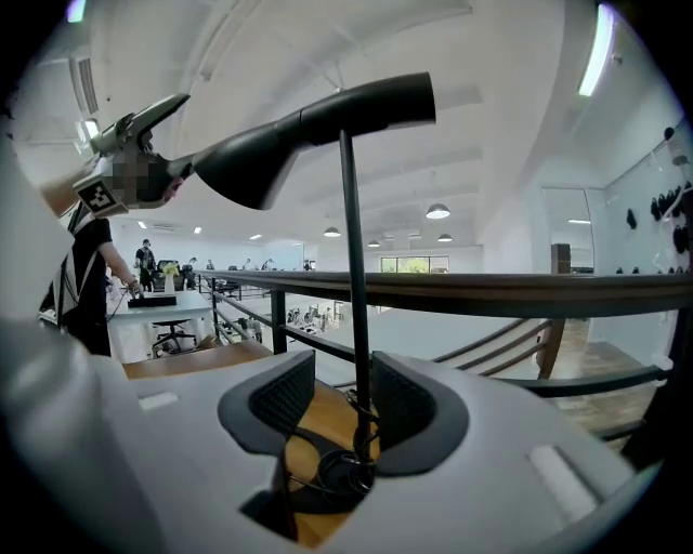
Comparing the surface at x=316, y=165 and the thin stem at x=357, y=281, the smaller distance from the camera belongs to the thin stem at x=357, y=281.
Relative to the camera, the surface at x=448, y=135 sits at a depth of 2.29 m.
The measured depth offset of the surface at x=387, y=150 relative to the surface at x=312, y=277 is 2.60 m.
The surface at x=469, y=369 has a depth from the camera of 1.27 m.
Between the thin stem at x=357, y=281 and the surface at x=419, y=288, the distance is 0.21 m.
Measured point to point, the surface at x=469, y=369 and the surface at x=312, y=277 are 1.86 m apart.
